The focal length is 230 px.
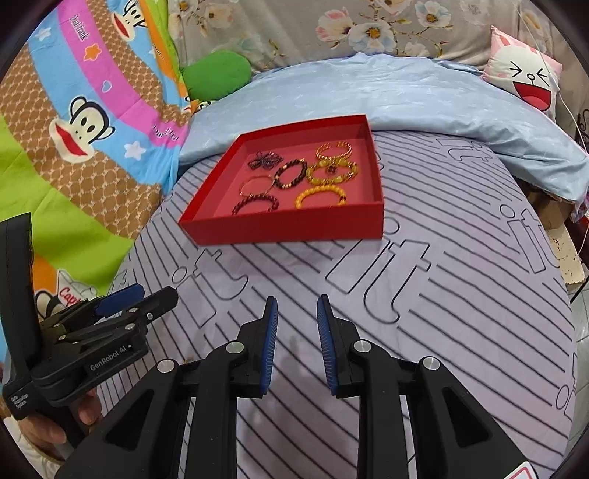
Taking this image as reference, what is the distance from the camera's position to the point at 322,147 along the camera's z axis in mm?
360

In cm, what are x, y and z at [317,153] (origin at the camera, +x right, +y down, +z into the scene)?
(3.5, -15.3, 34.8)

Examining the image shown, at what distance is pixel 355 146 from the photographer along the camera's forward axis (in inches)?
13.73

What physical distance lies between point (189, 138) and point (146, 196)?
0.716ft

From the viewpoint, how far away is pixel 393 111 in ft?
1.147

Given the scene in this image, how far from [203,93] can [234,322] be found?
0.999m

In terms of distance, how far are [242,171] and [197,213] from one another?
140mm

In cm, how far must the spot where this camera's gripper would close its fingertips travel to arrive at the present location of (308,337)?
7.1

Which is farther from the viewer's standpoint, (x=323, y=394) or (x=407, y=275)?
(x=407, y=275)

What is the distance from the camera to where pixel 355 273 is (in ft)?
0.693

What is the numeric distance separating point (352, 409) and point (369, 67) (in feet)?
3.317

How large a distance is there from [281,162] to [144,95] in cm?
57.0

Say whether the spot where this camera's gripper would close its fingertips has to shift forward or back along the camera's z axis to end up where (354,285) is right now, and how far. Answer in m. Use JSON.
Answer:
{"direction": "forward", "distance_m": 0.075}

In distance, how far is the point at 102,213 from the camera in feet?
1.183

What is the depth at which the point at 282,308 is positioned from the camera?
210mm

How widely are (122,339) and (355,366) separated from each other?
0.116 meters

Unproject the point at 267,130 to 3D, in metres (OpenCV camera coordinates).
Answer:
(-0.053, -0.217, 0.380)

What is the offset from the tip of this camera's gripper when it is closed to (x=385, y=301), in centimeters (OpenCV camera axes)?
(7.8, 1.0, 5.7)

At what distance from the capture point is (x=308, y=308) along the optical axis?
0.203 meters

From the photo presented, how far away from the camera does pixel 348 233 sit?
228mm

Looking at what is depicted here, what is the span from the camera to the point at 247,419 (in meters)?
0.151

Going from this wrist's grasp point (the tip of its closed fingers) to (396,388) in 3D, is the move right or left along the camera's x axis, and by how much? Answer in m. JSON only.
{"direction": "right", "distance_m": 0.030}

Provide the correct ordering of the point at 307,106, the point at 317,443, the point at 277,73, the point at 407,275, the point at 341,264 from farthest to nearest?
the point at 277,73 → the point at 307,106 → the point at 341,264 → the point at 407,275 → the point at 317,443

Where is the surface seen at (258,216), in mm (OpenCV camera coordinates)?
(-37, -32, 224)

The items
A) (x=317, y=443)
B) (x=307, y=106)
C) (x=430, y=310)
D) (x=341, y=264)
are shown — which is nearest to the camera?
(x=317, y=443)

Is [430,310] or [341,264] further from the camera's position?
[341,264]
